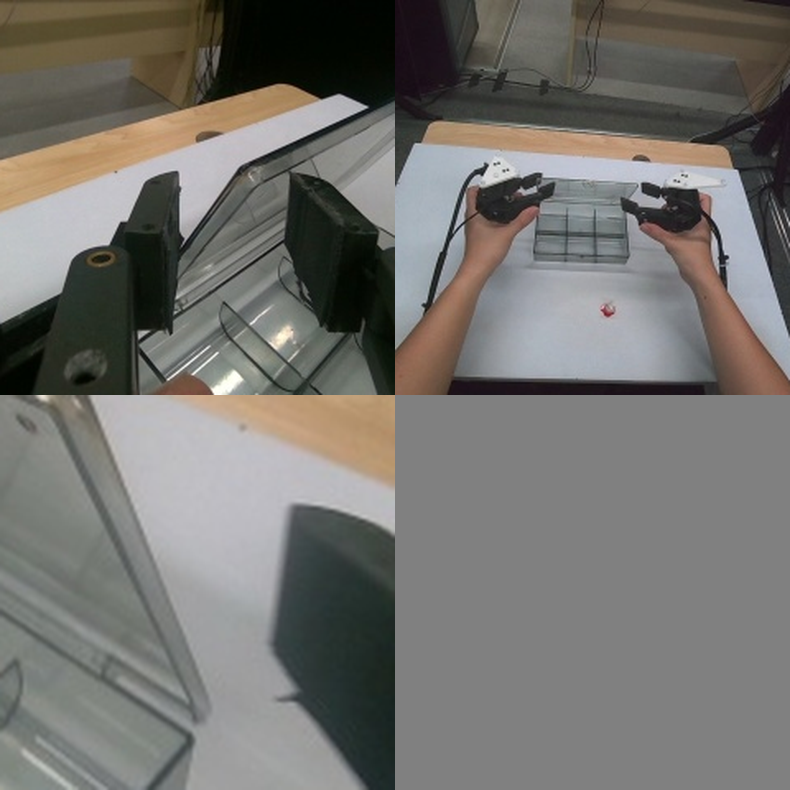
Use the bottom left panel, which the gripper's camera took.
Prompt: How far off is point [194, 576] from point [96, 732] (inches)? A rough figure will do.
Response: 3 in

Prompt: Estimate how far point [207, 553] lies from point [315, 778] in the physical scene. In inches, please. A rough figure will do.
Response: 4 in

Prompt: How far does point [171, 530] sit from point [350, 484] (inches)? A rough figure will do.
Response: 3 in

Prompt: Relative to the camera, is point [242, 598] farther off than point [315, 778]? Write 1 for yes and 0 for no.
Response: 1

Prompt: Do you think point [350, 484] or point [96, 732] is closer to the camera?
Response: point [96, 732]

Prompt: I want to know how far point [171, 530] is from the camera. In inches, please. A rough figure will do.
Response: 11 in

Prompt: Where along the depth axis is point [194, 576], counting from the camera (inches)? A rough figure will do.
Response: 11 in

